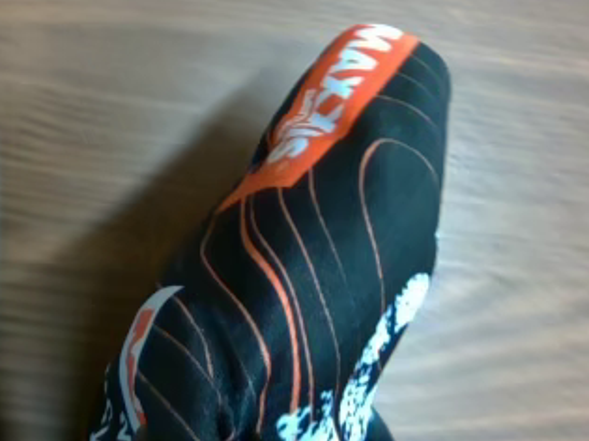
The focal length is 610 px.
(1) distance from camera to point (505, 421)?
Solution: Somewhere near 27.4 centimetres.
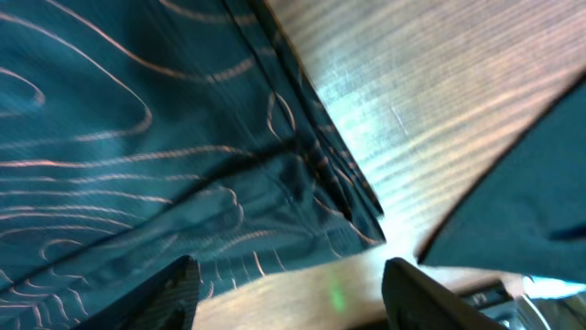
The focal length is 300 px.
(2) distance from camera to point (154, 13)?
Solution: Somewhere near 9.6 centimetres.
